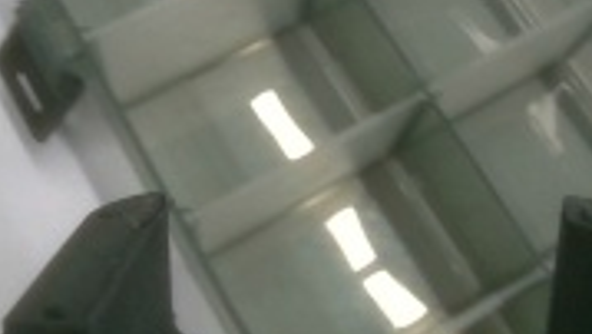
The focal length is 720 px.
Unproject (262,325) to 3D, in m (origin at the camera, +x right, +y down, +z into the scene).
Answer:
(-0.008, 0.041, 0.184)

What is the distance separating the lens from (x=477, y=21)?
0.220 meters

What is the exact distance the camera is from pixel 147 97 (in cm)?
20.0

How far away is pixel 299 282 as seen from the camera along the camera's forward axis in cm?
18.9

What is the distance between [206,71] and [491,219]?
0.293 ft

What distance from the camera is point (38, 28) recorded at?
173 mm

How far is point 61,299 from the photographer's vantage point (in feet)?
0.235

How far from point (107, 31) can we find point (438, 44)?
0.100 metres

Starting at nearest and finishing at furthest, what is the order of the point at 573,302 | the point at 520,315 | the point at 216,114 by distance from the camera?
the point at 573,302 < the point at 520,315 < the point at 216,114

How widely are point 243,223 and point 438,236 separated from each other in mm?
55

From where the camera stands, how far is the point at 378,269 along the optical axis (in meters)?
0.192

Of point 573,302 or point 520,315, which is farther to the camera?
point 520,315

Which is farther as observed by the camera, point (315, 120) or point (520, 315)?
point (315, 120)

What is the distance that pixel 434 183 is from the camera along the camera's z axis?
18.6 cm

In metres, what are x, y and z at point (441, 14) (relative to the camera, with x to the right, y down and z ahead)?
(0.044, -0.046, 0.219)

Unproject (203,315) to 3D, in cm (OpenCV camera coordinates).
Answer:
(-2.4, 3.8, 18.4)

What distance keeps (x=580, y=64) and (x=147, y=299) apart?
17.3 cm

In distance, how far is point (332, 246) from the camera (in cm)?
19.2

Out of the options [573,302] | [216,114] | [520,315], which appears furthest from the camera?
[216,114]

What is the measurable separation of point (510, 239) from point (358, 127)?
1.69 inches

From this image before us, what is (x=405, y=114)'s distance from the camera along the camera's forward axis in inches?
6.62

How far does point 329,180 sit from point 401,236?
0.026 meters
